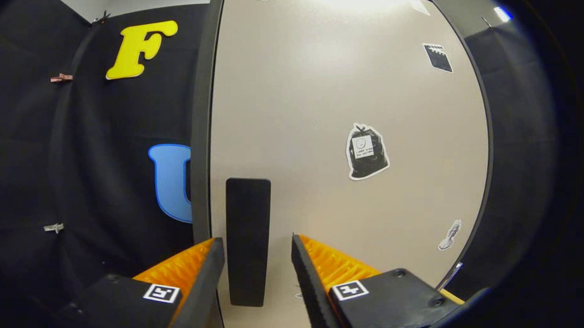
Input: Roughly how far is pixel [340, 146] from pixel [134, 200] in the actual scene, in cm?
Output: 70.8 cm
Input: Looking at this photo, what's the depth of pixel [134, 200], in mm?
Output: 536 mm
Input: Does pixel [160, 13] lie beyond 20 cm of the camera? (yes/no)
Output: yes
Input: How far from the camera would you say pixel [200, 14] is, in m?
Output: 0.584 m
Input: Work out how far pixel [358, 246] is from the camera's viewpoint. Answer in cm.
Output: 16.7 cm
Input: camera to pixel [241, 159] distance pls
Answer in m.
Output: 0.145 m
